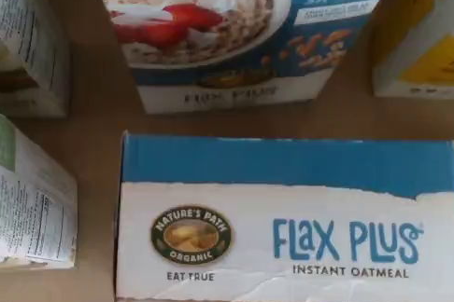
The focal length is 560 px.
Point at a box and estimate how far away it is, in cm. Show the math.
Location: (250, 23)
Edge pixels: (109, 12), (370, 12)
Apparent size = 370 − 109 = 261 px
Real size ≈ 12.5 cm
Depth = focal length × real size ÷ apparent size = 560 × 12.5 ÷ 261 = 26.8 cm
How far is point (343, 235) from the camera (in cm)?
20.1
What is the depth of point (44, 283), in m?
0.402
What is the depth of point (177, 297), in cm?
19.9
